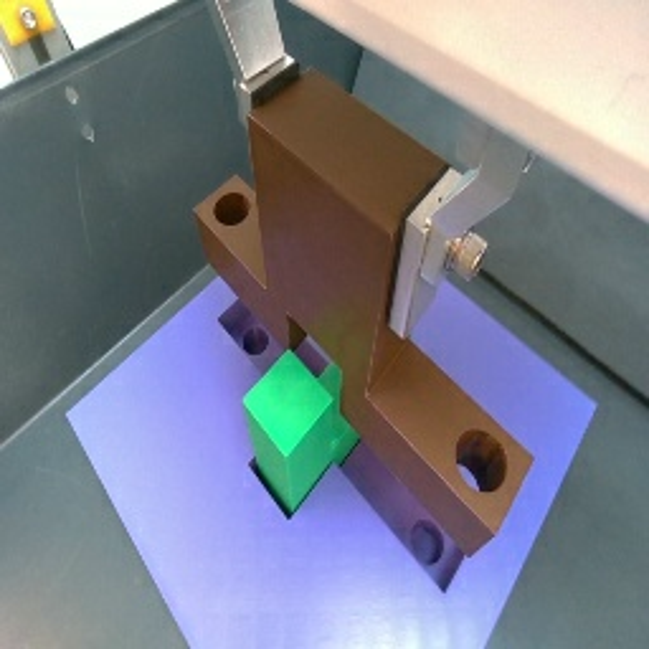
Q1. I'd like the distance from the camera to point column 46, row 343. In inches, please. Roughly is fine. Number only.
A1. 11

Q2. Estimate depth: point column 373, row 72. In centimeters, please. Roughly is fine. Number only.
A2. 40

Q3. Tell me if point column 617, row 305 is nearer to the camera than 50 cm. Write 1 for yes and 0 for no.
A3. 1

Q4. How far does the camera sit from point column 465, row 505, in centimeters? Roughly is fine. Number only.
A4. 14

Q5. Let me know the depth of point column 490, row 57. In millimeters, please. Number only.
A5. 67

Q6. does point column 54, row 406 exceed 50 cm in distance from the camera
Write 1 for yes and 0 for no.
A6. 0

